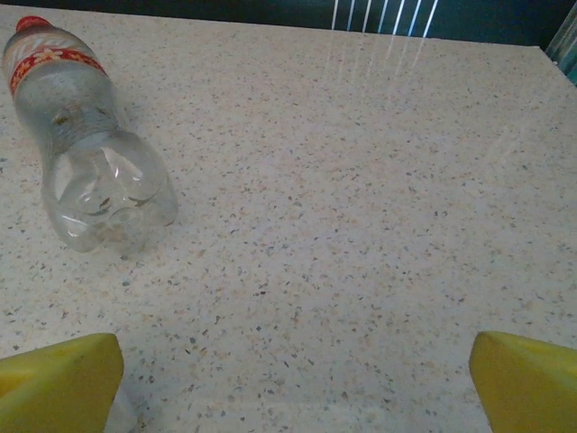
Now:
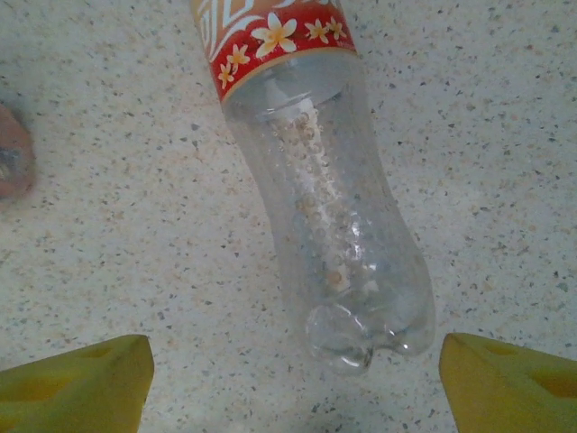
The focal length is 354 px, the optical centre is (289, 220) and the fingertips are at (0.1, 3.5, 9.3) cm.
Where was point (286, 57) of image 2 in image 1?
[53, 61]
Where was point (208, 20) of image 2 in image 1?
[10, 64]
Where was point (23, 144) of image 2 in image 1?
out of view
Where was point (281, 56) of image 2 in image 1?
[49, 60]
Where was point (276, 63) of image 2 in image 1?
[46, 63]
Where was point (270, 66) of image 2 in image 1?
[42, 64]
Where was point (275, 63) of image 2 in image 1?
[45, 63]
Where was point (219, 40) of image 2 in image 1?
[14, 67]
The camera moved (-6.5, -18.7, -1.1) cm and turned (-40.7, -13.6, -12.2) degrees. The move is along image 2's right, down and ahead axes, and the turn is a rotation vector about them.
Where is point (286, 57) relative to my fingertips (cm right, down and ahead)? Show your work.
Match in image 1: (53, 61)
Lens distortion: small
Without the rotation = (53, 61) rotated by (40.7, 13.6, 12.2) degrees = (90, -535)
Shift in y = -535 - 57 = -592 px
Pixels from centre = -535 - 220 = -755 px
Depth = (focal length * move down - pixels from centre * move ahead) / shift = (354 * (-18.7) - (-755) * (-1.1)) / (-592) = (-6619.8 - 830.5) / (-592) = -7450.3 / (-592) = 12.6 cm
Right of the camera = (x - centre x) * depth / focal length = (286 - 289) * 12.6 / 354 = -0.1 cm
Down from the camera = (y - centre y) * depth / focal length = (57 - 220) * 12.6 / 354 = -5.8 cm
Offset = (right, down, depth) - fingertips = (-0.1, -5.8, 12.6) - (0.1, 3.5, 9.3) = (-0.2, -9.3, 3.3) cm
Would the fingertips close on that exact spot? no
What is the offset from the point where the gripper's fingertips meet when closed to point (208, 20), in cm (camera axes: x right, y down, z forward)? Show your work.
Match in image 1: (10, 64)
Lens distortion: small
Without the rotation = (10, 64) rotated by (40.7, 13.6, 12.2) degrees = (23, -521)
Shift in y = -521 - 20 = -541 px
Pixels from centre = -521 - 220 = -741 px
Depth = (focal length * move down - pixels from centre * move ahead) / shift = (354 * (-18.7) - (-741) * (-1.1)) / (-541) = (-6619.8 - 815.1) / (-541) = -7434.9 / (-541) = 13.7 cm
Right of the camera = (x - centre x) * depth / focal length = (208 - 289) * 13.7 / 354 = -3.1 cm
Down from the camera = (y - centre y) * depth / focal length = (20 - 220) * 13.7 / 354 = -7.7 cm
Offset = (right, down, depth) - fingertips = (-3.1, -7.7, 13.7) - (0.1, 3.5, 9.3) = (-3.2, -11.2, 4.4) cm
Would the fingertips close on that exact spot? no
